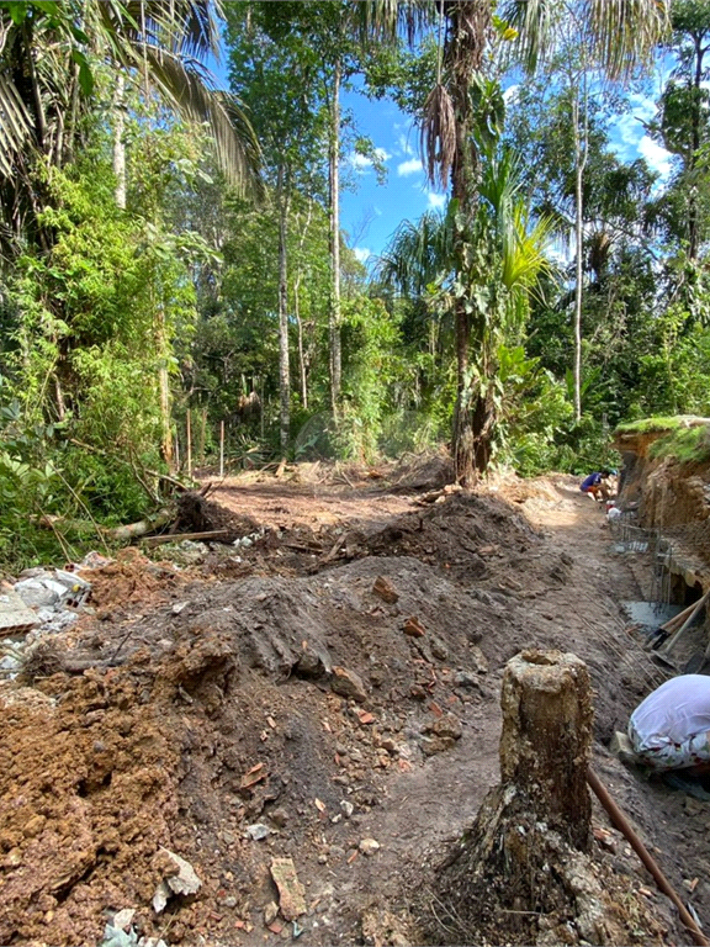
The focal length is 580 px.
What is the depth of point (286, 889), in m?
2.199
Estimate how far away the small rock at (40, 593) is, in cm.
397.1
